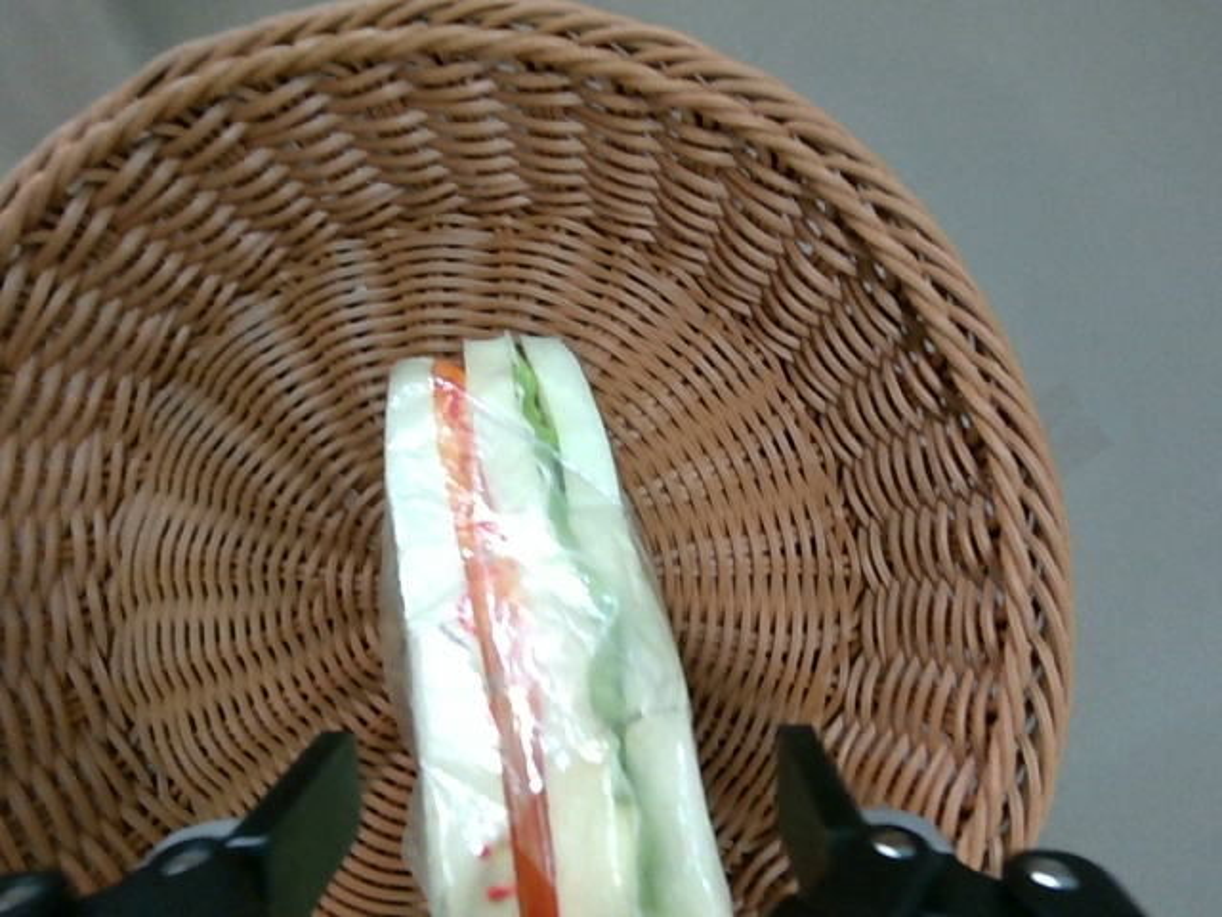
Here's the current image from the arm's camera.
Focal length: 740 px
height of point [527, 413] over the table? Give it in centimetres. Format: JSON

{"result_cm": 8.0}

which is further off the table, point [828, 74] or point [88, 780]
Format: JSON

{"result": "point [88, 780]"}

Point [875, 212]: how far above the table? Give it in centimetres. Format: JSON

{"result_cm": 5.6}

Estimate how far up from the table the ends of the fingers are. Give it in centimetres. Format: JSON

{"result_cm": 6.5}

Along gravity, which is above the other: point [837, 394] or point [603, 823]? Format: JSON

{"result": "point [603, 823]"}

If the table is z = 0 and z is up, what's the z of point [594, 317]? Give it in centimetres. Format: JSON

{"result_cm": 1.5}

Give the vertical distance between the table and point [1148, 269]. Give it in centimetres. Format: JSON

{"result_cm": 0.0}

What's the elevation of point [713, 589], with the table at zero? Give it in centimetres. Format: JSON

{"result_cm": 1.5}

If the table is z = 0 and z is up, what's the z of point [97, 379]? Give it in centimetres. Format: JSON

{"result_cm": 2.6}

